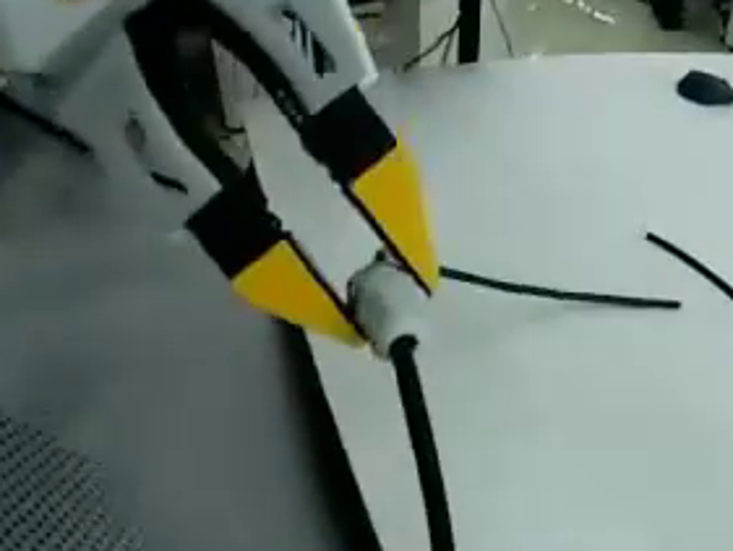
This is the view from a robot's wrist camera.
the spot at pixel (x=536, y=84) camera distance ... 26 in
measured depth of the spot at pixel (x=418, y=500) ... 11 in
depth reading for the spot at pixel (x=155, y=254) ... 18 in
the spot at pixel (x=627, y=95) depth value ... 25 in
the spot at pixel (x=481, y=314) range from camera ... 15 in
distance from camera to the spot at pixel (x=329, y=103) ... 6 in
the spot at pixel (x=129, y=82) distance from viewpoint ... 5 in
